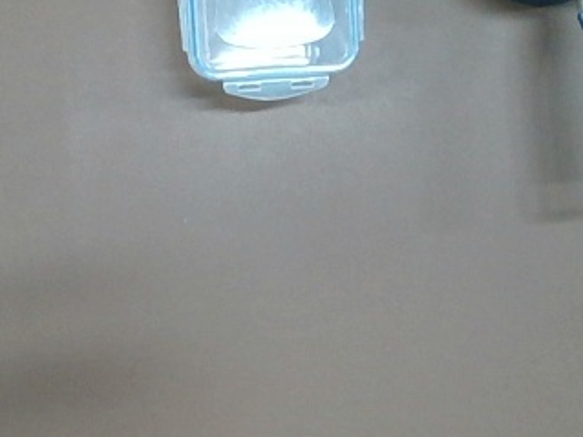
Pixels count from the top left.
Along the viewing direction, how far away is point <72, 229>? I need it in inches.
23.4
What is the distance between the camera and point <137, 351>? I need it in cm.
61.0
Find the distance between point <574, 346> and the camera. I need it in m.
0.678
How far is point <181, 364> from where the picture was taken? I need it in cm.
61.8
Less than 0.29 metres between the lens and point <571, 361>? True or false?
false
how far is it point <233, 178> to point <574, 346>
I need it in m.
0.348
